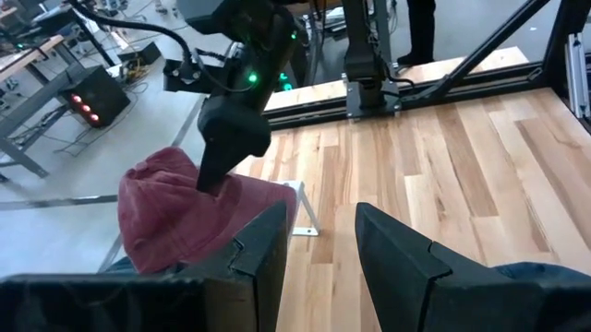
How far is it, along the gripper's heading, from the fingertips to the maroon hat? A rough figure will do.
About 0.21 m.
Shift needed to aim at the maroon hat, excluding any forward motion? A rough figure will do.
0.15 m to the left and 0.12 m down.
